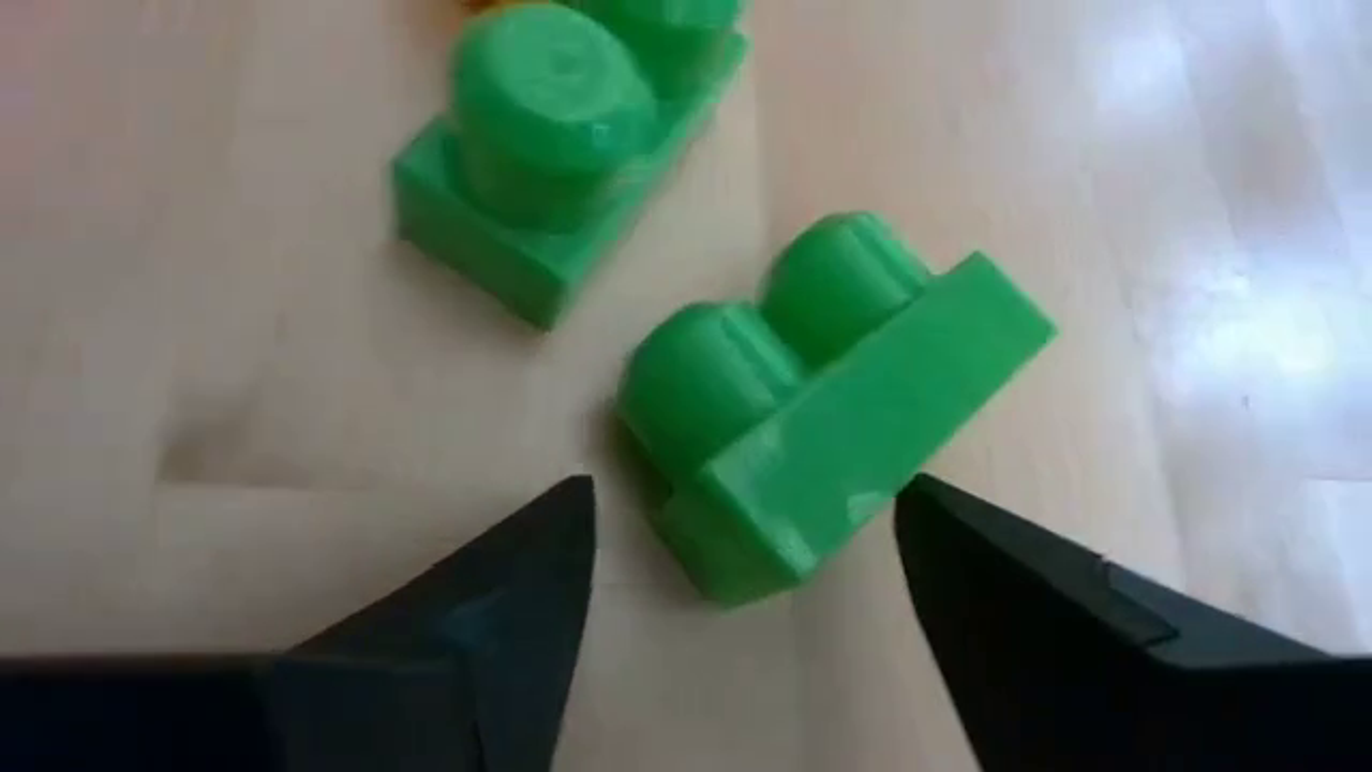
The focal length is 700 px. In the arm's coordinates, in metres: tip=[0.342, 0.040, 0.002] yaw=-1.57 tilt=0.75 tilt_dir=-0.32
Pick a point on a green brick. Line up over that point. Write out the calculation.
Green brick: at (834, 397)
Going straight down, the gripper lands at: (738, 505)
Offset right in the picture ≈ 0.003 m
Offset up in the picture ≈ 0.010 m
Picture right, in the arm's axes = (cos(yaw), sin(yaw)) = (cos(-1.57), sin(-1.57)) = (0.001, -1.000)
Picture up, in the arm's axes = (-sin(yaw), cos(yaw)) = (1.000, 0.001)
Move = offset right · picture right + offset up · picture up = 0.003 · (0.001, -1.000) + 0.010 · (1.000, 0.001) = (0.010, -0.003) m
New position = tip + move = (0.342, 0.040) + (0.010, -0.003) = (0.352, 0.037) m
Length of the move = √(0.010² + (-0.003)²) = 0.010 m
Lined up already (within 0.02 m)? 0.010 < 0.02, so yes
